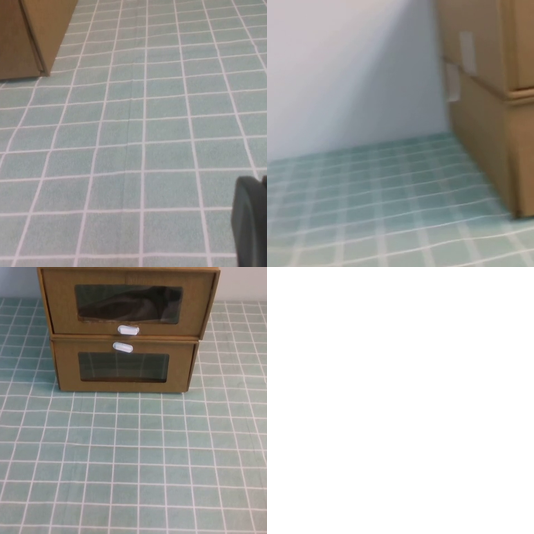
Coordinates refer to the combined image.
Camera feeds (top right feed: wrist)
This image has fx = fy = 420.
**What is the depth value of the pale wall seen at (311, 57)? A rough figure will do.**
74 cm.

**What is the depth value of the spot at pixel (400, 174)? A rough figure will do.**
64 cm.

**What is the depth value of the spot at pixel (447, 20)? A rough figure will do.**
64 cm.

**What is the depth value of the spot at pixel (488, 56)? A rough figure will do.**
47 cm.

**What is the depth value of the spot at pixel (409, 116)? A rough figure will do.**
79 cm.

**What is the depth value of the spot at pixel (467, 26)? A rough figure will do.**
54 cm.

